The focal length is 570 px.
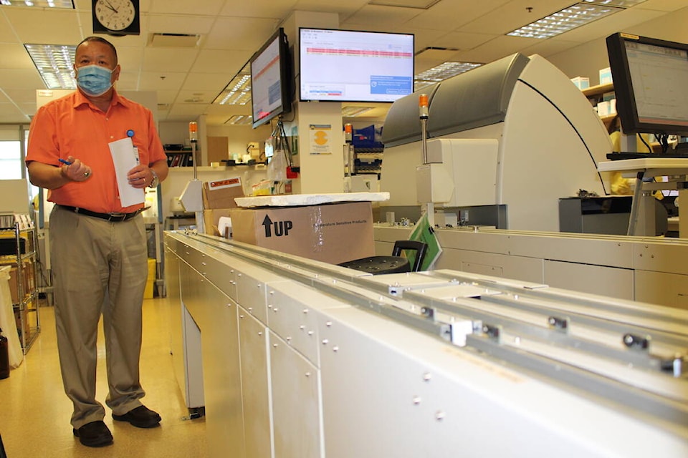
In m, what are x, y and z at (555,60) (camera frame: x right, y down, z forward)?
(2.48, -1.98, 6.67)

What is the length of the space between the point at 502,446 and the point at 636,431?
9cm

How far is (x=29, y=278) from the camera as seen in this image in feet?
15.1

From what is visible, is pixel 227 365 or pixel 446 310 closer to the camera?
pixel 446 310

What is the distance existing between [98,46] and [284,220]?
1.07m

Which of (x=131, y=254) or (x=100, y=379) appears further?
(x=100, y=379)

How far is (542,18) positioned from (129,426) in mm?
4975

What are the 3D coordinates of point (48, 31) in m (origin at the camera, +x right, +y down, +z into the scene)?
(-2.61, -1.75, 5.02)

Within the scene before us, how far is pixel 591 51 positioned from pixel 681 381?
21.7ft

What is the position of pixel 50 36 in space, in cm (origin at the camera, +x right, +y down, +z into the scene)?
(-267, -175, 517)

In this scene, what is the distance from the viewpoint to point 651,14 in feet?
17.5

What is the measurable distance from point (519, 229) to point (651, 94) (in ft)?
2.40

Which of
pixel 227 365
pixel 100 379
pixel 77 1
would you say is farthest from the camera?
pixel 77 1

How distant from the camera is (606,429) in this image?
0.32 m

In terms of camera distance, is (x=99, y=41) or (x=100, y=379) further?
(x=100, y=379)

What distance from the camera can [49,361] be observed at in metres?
3.62

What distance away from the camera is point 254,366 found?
41.7 inches

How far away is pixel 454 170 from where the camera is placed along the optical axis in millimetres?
2334

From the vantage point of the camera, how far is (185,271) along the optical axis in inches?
83.3

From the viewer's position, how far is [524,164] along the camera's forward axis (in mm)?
2420

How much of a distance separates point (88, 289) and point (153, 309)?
3402mm

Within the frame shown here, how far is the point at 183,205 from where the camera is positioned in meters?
2.98

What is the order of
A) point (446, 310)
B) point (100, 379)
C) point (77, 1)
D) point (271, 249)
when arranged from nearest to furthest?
1. point (446, 310)
2. point (271, 249)
3. point (100, 379)
4. point (77, 1)
